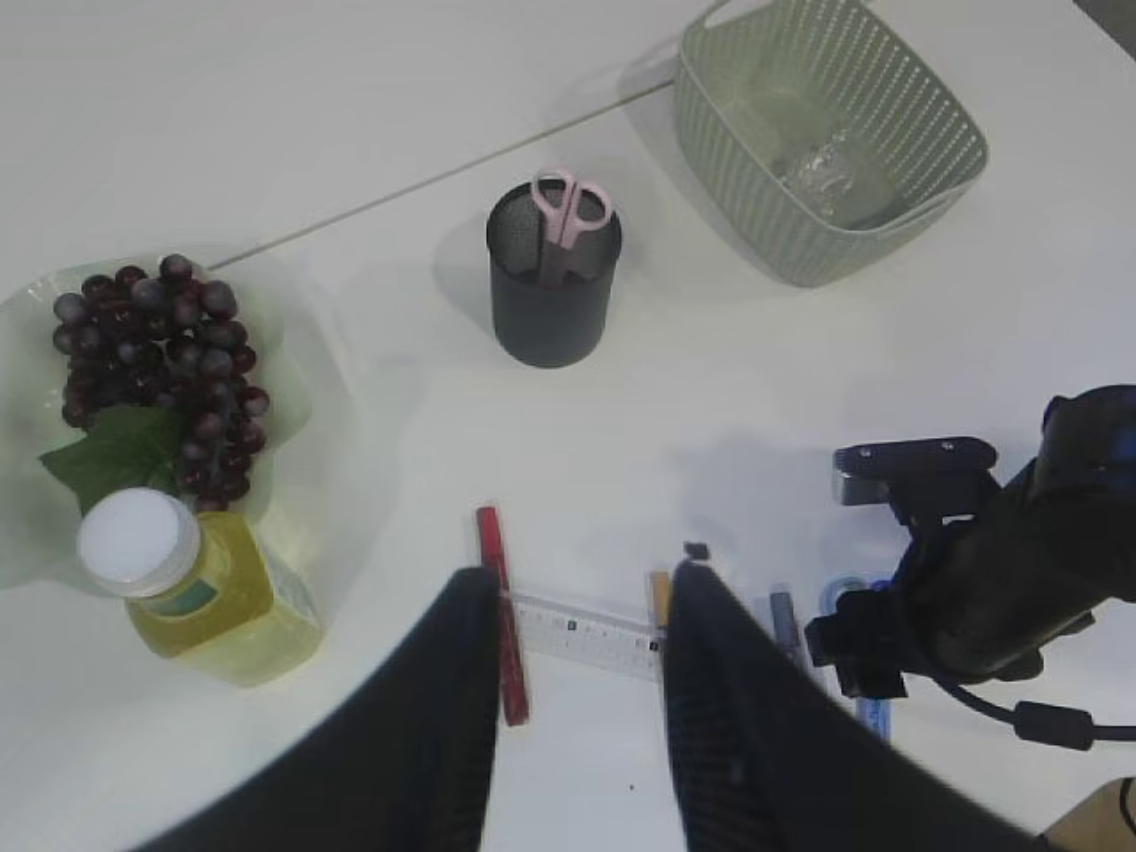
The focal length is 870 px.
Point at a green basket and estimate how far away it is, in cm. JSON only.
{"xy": [778, 80], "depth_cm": 71.2}
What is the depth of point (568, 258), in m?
0.572
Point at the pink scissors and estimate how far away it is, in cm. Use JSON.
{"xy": [565, 226], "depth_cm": 55.5}
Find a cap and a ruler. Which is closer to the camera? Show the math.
Cap: at (139, 536), depth: about 33.8 cm
Ruler: at (597, 639), depth: about 52.5 cm
Comparison: 33.8 < 52.5
Answer: cap
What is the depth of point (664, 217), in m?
0.668
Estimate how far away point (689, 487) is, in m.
0.576
